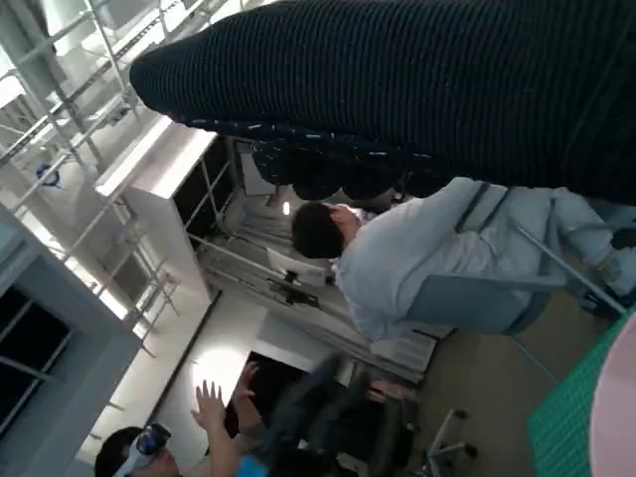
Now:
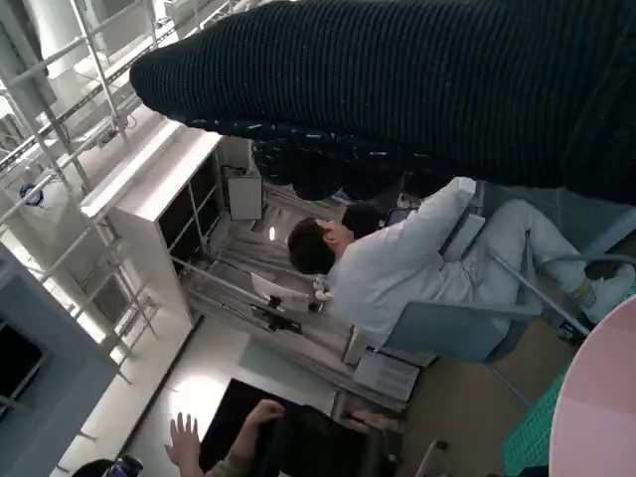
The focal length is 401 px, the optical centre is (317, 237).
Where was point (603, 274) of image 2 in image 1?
[629, 244]
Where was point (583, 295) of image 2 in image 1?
[608, 269]
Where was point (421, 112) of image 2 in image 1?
on the gripper
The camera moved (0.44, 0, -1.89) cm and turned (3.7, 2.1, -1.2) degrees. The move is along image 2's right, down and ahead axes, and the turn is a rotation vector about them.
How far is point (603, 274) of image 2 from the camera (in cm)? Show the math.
Match in image 1: (629, 244)
Lens distortion: small
Corrected for the turn = (629, 244) rotated by (-3.7, -2.1, 1.2) degrees = (607, 276)
Shift in x = 607 - 603 = 4 px, too small to triangulate
Estimated depth ~ 126.9 cm
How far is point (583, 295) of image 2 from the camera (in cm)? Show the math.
Match in image 1: (608, 269)
Lens distortion: small
Corrected for the turn = (608, 269) rotated by (-3.7, -2.1, 1.2) degrees = (587, 300)
Shift in y = 300 - 295 = 5 px, too small to triangulate
Estimated depth ~ 118.3 cm
